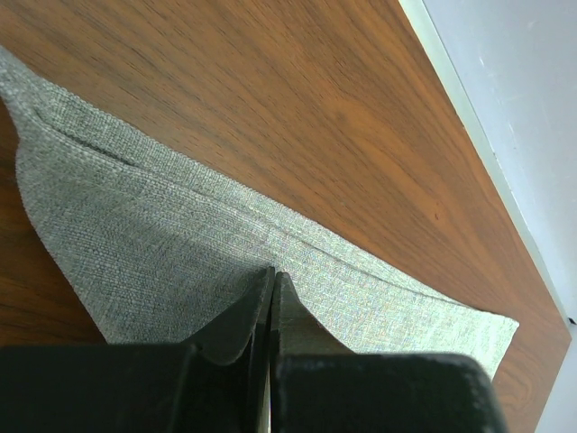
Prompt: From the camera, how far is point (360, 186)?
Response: About 0.178 m.

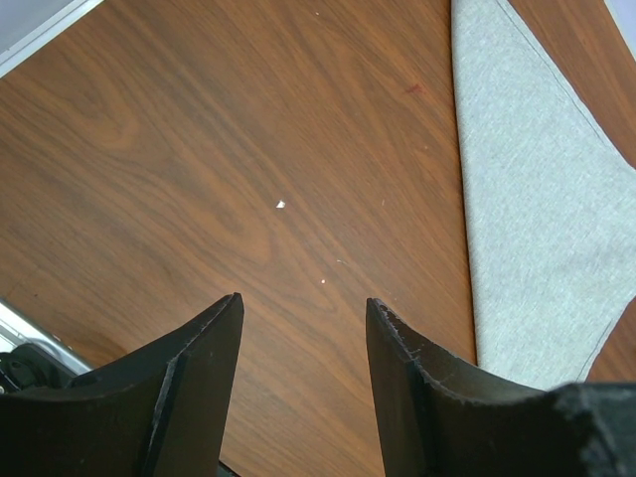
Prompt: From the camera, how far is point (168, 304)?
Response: About 0.347 m.

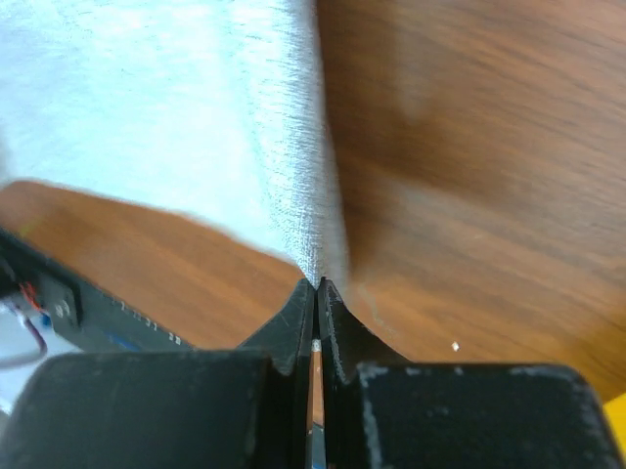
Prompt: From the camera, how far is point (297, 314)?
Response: About 0.104 m.

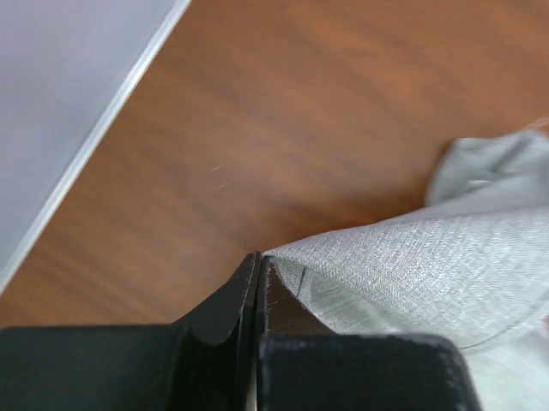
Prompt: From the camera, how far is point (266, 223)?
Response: About 0.309 m.

